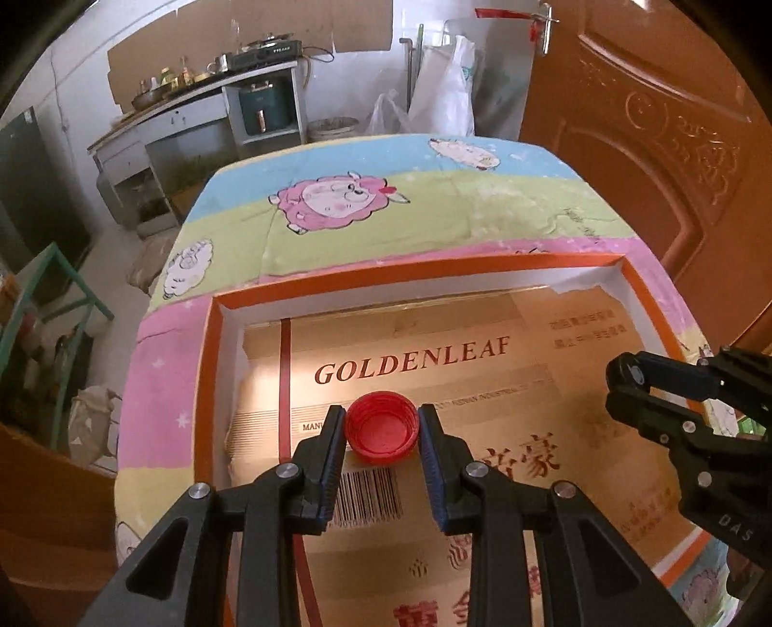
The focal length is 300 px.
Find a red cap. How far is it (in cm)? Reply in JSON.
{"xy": [381, 421], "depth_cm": 12.1}
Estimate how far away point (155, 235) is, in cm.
132.8
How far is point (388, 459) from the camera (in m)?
0.112
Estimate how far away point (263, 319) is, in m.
0.173
